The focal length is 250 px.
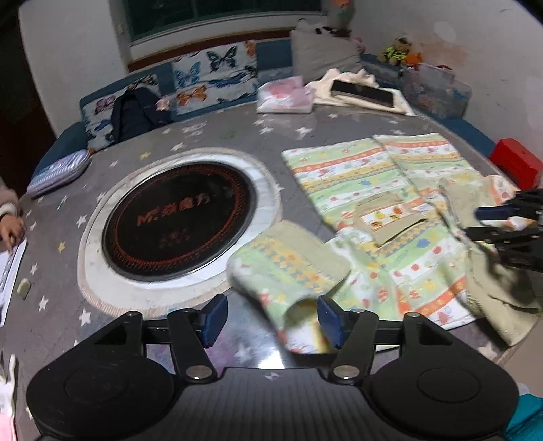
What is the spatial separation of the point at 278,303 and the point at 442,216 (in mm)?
241

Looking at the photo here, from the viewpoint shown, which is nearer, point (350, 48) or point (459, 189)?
point (459, 189)

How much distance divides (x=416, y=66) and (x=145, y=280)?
1841 mm

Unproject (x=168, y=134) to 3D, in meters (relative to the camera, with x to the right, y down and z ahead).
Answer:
(-0.234, -0.236, 0.499)

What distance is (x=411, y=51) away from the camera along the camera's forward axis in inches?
50.82

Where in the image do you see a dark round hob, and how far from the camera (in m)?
(178, 221), 0.316 m

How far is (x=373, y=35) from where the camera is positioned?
60.25 inches

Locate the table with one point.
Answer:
[56,277]

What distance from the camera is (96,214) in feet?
1.135

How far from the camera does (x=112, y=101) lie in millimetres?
1279

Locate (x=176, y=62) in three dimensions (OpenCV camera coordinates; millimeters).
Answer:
(-666, -1213, 1335)

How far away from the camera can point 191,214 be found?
32.1cm

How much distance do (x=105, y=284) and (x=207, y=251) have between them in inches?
5.45

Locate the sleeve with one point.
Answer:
(288,268)

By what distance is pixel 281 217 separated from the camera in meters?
0.298

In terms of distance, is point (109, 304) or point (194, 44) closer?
point (109, 304)

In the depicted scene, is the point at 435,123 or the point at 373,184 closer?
the point at 373,184

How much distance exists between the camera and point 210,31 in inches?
66.67

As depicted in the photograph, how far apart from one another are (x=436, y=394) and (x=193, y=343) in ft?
0.242

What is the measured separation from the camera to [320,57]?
4.926 ft
